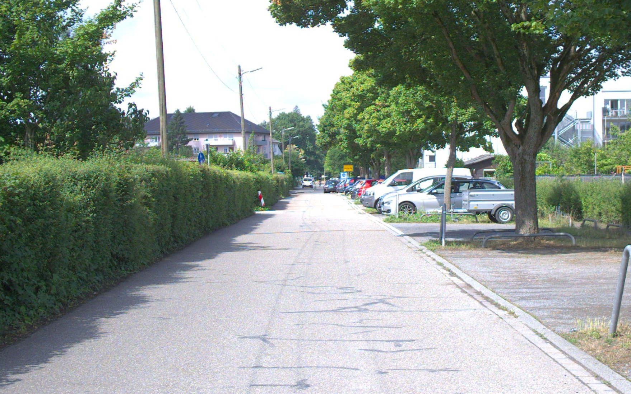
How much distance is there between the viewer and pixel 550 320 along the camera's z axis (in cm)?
1284

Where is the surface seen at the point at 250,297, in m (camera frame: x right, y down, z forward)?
(-0.79, 1.23, 15.06)

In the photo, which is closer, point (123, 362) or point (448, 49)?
point (123, 362)

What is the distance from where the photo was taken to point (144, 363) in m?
9.88

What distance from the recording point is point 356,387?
28.9 ft

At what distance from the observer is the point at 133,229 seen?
60.8 feet

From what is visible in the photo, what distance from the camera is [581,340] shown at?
1107 centimetres

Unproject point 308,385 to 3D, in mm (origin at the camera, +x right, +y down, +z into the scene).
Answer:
(-50, 1373, 9003)

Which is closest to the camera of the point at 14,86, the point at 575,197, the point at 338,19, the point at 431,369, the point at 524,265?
the point at 431,369

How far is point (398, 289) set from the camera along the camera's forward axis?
16.3 meters

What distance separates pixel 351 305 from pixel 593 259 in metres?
8.27

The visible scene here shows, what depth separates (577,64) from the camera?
79.9ft

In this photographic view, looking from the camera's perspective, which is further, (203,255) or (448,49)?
(448,49)

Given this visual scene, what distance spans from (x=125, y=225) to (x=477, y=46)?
1064 centimetres

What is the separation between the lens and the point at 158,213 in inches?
797

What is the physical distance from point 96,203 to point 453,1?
25.4ft

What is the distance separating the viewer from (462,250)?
24.3m

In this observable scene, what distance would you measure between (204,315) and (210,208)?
15.9m

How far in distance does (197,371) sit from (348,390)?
55.0 inches

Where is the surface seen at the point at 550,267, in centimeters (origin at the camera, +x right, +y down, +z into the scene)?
(380, 113, 1988)

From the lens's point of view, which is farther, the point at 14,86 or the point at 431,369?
the point at 14,86

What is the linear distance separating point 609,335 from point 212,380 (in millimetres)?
4088

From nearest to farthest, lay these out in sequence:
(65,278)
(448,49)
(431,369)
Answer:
1. (431,369)
2. (65,278)
3. (448,49)
